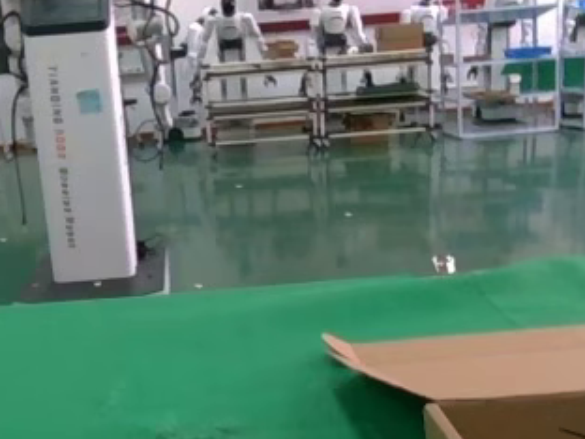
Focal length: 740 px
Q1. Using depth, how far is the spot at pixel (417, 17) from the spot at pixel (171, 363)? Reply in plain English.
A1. My estimate is 19.8 feet.

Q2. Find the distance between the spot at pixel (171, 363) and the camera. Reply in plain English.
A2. I'd estimate 2.4 feet.

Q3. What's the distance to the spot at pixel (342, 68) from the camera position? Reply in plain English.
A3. Close to 20.1 feet.

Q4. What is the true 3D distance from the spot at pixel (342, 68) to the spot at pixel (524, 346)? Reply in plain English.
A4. About 18.2 feet.

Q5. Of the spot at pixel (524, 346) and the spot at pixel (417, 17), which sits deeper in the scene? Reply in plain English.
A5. The spot at pixel (417, 17) is deeper.

